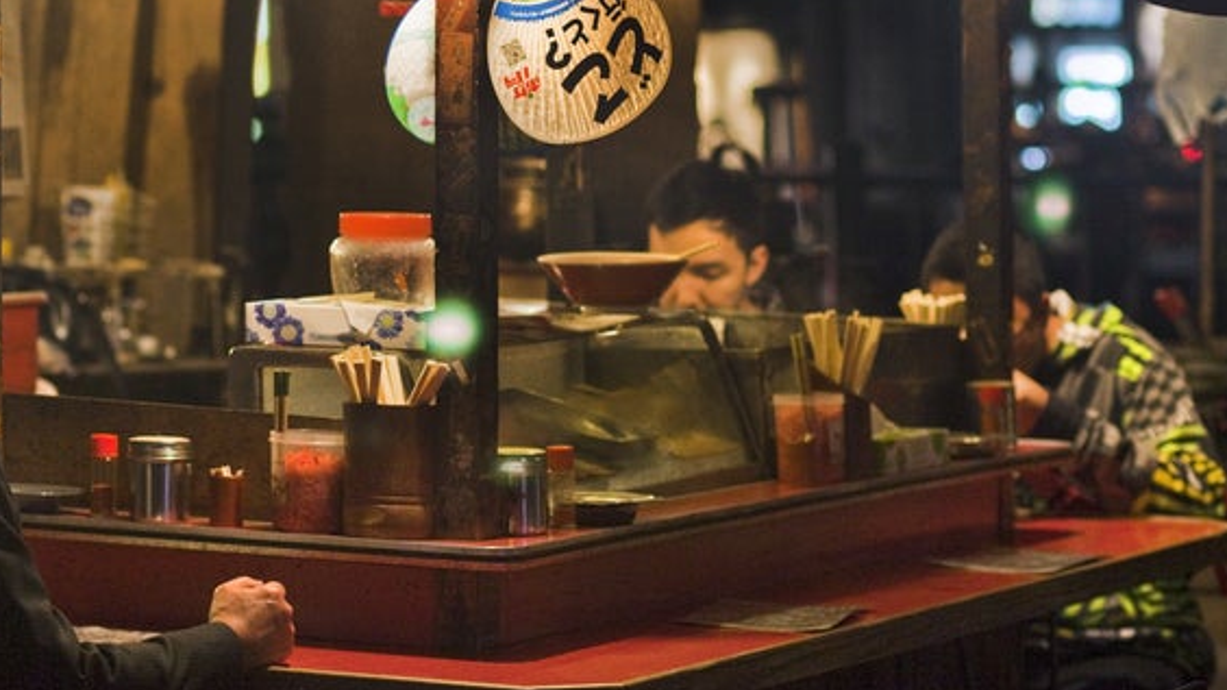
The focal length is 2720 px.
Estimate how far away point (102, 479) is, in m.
6.70
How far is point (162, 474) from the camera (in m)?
6.52
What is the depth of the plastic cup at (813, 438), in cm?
739.5
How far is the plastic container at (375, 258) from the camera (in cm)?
686.7
